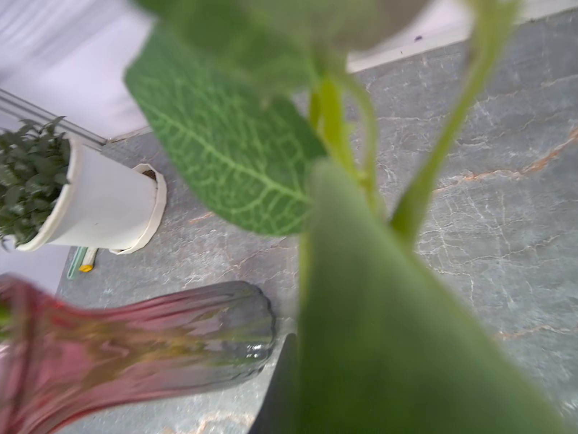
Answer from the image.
How far does pixel (465,65) sit from the green plant located at (28,177)?
Answer: 53.7 cm
From this vantage point, how far off is the green plant located at (28,177)?
Answer: 32.6 cm
Of the two, pixel (433,181) and pixel (171,246), which one is farther back?
Answer: pixel (171,246)
Is pixel (465,65) out past 55 cm from the camera?
Answer: no
What distance is pixel (473,25) from the camera at?
Answer: 25.4 cm
what depth is pixel (437,220) at
Answer: 23.1 cm
Is it more than 50 cm from the camera to pixel (493,255)?
Answer: no
Could you tell me how far apart pixel (433,181) and pixel (498,346) really are?
Answer: 13.8 cm
